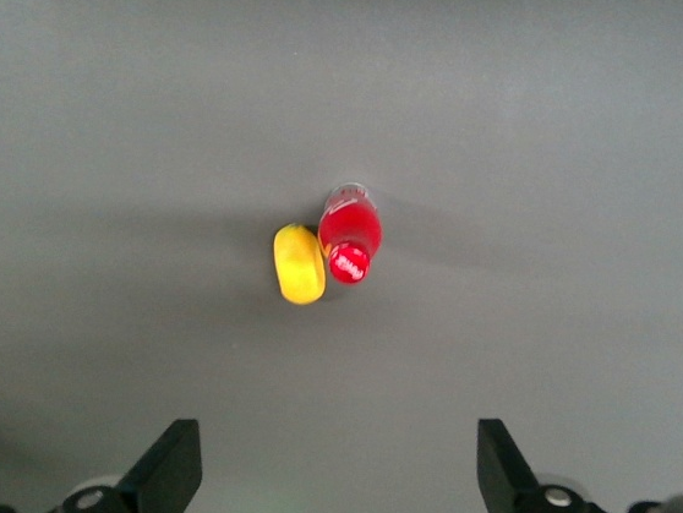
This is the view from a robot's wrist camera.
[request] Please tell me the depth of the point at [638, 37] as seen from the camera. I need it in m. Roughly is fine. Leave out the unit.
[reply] 0.43
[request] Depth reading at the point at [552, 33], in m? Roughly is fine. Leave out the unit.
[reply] 0.43
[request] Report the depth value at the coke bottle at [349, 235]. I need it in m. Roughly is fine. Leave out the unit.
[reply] 0.33
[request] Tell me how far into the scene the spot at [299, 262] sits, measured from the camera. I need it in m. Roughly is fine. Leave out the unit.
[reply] 0.45
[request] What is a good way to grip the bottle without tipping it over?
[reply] Grasp its sides gently and keep it upright.
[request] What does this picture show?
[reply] A small bottle with a red cap and a yellow rounded object sit side by side on a plain grey surface, with two dark gripper fingers at the bottom edge.
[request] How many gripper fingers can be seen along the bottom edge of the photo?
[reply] There are two gripper fingers.
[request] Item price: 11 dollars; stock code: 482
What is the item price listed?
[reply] The listed item price is 11 dollars.
